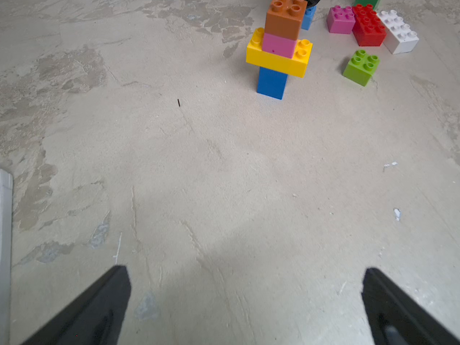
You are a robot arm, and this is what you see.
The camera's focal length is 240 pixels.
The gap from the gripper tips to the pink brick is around 0.35 m.
